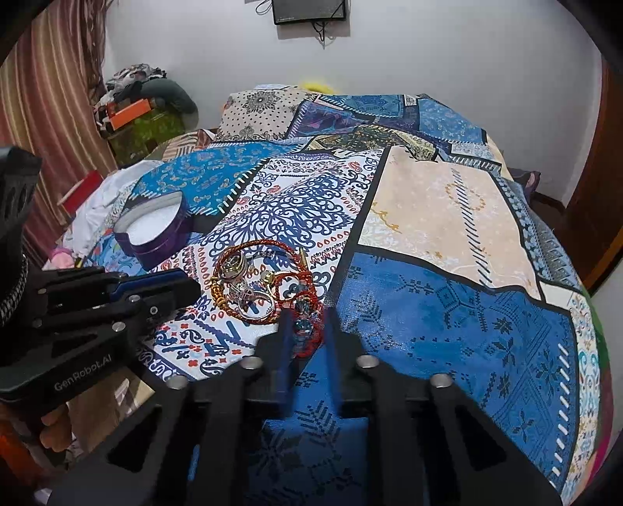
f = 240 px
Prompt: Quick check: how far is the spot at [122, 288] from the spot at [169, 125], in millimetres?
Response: approximately 1775 millimetres

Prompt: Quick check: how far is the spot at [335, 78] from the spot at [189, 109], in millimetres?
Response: approximately 1054 millimetres

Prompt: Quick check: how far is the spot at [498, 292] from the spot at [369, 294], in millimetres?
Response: approximately 97 millimetres

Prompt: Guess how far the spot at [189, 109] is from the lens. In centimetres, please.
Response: approximately 137 centimetres

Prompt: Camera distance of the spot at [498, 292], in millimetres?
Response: approximately 122 millimetres

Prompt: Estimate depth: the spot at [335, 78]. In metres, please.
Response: approximately 1.12 metres

